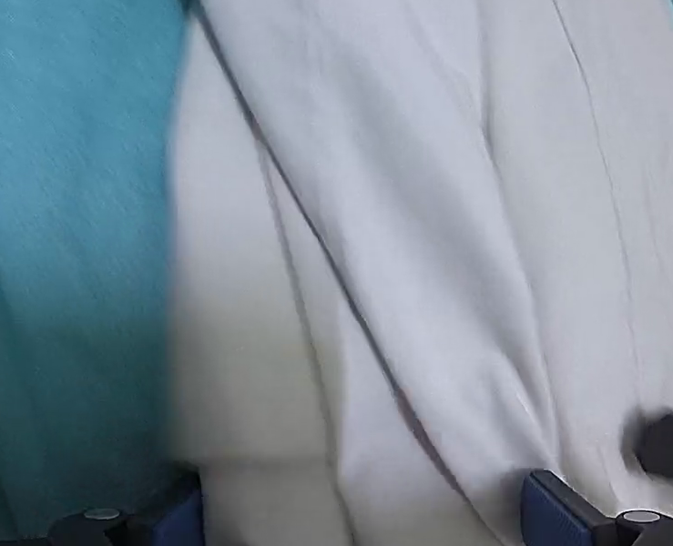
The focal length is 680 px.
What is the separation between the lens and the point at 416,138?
16.0 centimetres

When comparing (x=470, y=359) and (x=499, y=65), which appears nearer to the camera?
(x=470, y=359)

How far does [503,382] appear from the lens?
15.4cm

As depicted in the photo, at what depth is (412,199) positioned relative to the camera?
16.1 cm

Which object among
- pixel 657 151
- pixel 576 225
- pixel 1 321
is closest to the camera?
pixel 1 321

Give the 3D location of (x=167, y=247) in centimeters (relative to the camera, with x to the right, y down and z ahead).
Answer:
(-4.3, -0.7, 17.0)

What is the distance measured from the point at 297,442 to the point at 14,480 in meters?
0.068

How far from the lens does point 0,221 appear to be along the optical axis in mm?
151

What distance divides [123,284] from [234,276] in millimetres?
28

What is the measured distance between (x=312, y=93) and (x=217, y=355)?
6.7 cm

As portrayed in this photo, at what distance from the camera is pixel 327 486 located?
0.151 m

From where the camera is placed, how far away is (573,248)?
0.622ft

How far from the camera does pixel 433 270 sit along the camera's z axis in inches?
6.23

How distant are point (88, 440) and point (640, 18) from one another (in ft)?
0.811

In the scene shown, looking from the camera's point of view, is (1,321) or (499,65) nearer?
(1,321)

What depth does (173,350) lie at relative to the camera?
0.530ft

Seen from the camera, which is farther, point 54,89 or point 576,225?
point 576,225

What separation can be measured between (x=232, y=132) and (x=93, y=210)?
4.0 cm

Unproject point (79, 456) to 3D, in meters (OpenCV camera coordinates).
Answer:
(-0.061, 0.042, 0.149)

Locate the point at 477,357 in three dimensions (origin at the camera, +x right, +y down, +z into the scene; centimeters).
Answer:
(3.3, 1.9, 15.5)

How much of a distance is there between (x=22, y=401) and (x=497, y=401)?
111 mm

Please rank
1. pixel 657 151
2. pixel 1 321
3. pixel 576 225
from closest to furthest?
1. pixel 1 321
2. pixel 576 225
3. pixel 657 151

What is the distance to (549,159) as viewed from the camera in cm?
19.6
